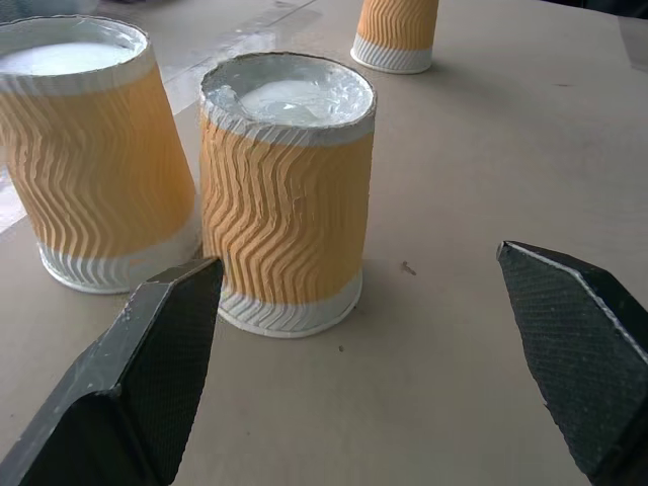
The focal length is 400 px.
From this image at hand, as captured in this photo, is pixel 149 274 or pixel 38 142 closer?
pixel 38 142

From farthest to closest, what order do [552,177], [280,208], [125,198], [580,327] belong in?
1. [552,177]
2. [125,198]
3. [280,208]
4. [580,327]

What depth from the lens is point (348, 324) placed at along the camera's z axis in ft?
0.52

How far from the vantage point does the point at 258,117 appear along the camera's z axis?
0.11m

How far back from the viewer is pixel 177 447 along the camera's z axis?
0.07 metres

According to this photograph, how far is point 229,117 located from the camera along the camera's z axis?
11.1cm

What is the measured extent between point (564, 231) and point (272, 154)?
0.580 ft

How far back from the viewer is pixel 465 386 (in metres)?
0.14

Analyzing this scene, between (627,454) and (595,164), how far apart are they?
0.849ft

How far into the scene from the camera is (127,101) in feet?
0.43

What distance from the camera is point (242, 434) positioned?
12.5 centimetres

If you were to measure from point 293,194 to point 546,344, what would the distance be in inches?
2.91

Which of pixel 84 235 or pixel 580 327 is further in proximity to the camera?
pixel 84 235

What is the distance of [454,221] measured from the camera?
0.21m

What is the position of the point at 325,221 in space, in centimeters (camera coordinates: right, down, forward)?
(0.1, -0.7, 12.8)

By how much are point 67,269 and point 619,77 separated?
0.47 m

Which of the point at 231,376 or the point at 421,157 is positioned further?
the point at 421,157

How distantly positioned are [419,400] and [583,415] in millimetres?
75

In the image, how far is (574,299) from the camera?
0.07 meters

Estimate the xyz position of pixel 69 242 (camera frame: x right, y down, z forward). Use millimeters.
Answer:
(-95, -1, 149)

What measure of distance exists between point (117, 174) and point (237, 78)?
0.06 m

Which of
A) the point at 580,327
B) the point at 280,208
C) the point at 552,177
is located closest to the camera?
the point at 580,327

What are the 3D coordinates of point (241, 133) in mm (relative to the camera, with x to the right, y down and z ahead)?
(-22, -31, 110)
